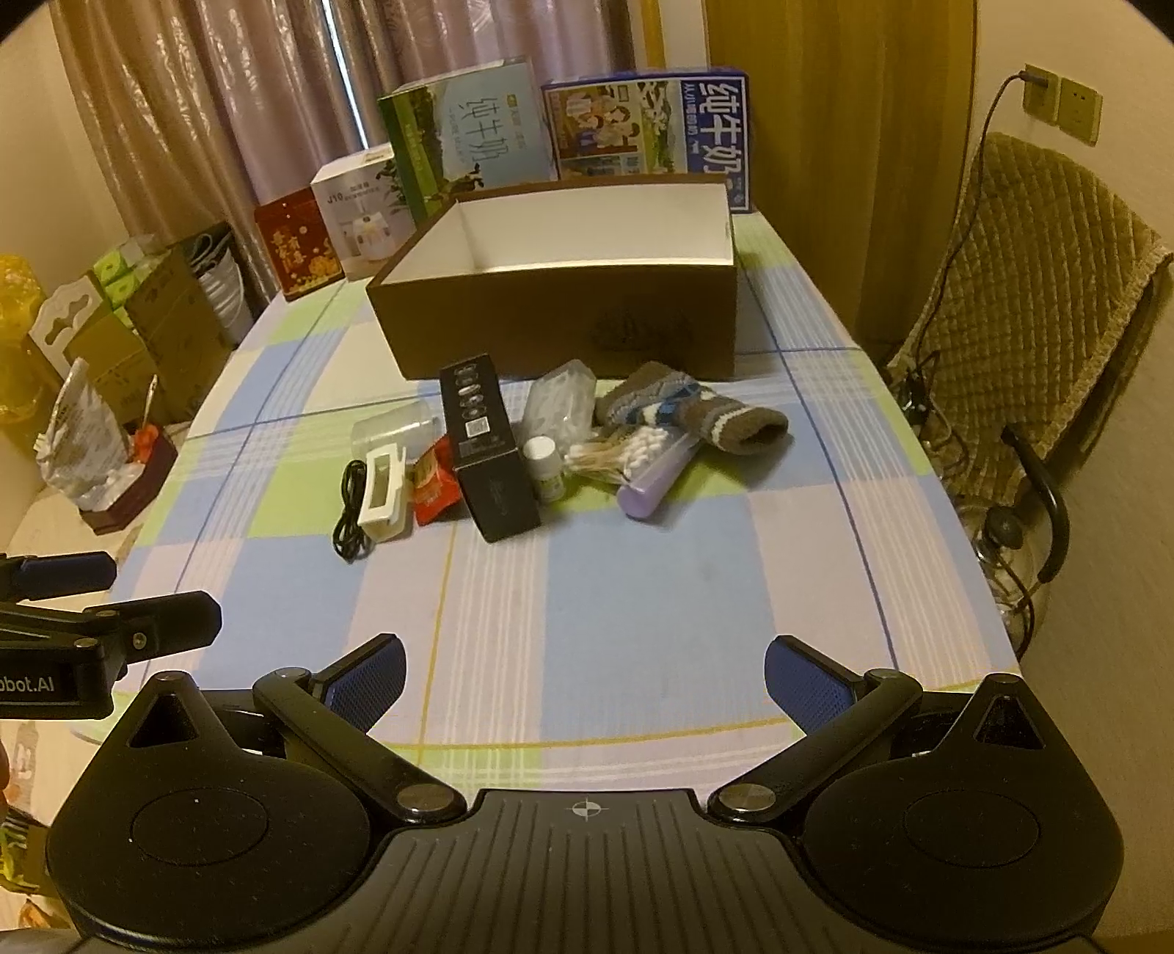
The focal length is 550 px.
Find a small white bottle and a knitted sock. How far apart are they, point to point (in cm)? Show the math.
Small white bottle: at (540, 452), depth ~ 38.8 cm
Knitted sock: at (698, 409), depth ~ 38.4 cm
Difference across the image ~ 11.8 cm
Depth difference = 38.8 - 38.4 = 0.4 cm
Distance = sqrt(difference across the image**2 + depth difference**2) = sqrt(11.8**2 + 0.4**2) = 11.8 cm
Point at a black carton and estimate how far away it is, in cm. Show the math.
Location: (491, 472)
Edge pixels: (453, 459), (514, 439)
Size in the image = sqrt((514 - 453)**2 + (459 - 439)**2) = 64 px
Actual size ~ 4.2 cm
Depth = focal length * actual size / size in the image = 550 * 4.2 / 64 = 36.1 cm
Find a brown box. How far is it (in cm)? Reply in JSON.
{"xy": [617, 273], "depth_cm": 41.1}
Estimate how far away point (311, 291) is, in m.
0.738
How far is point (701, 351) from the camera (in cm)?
45.9
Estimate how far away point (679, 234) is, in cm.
59.8
